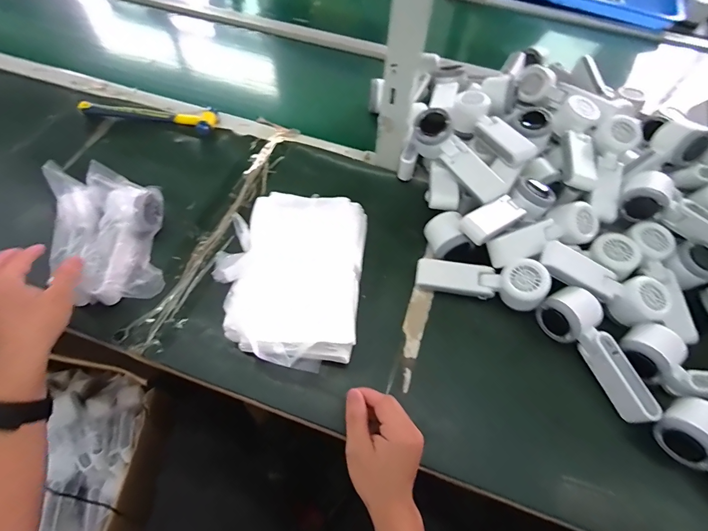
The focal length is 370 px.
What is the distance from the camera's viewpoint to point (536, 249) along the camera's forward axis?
0.492 m

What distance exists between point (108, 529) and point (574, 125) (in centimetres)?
101.3

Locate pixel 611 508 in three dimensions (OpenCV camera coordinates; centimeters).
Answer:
(28.7, 27.0, 40.9)

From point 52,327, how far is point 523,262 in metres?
0.551

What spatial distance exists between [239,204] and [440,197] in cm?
30.7

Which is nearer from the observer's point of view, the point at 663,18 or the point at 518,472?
the point at 518,472

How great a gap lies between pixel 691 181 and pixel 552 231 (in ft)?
0.782

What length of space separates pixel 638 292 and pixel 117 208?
0.685m

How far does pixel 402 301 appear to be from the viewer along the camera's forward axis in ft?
1.670

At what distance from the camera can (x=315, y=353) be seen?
16.66 inches

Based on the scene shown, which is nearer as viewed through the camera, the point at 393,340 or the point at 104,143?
the point at 393,340

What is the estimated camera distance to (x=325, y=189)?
604 mm

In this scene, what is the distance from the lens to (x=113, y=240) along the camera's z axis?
1.545ft

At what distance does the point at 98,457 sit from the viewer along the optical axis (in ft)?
2.153

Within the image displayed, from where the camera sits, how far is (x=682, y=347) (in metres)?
0.444

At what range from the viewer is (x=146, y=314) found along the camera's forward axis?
1.580ft

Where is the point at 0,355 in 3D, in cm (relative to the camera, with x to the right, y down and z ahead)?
(-34.8, 8.9, 36.2)

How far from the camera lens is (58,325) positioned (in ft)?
1.299

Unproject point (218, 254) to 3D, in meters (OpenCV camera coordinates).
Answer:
(-0.194, -0.015, 0.525)

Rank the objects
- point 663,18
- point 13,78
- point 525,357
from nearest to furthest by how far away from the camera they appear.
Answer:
point 525,357 < point 13,78 < point 663,18

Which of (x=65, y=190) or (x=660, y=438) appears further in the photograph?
(x=65, y=190)

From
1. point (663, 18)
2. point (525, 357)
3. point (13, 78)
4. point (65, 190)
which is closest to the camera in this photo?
point (65, 190)

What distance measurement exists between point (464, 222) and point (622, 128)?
30.6 centimetres
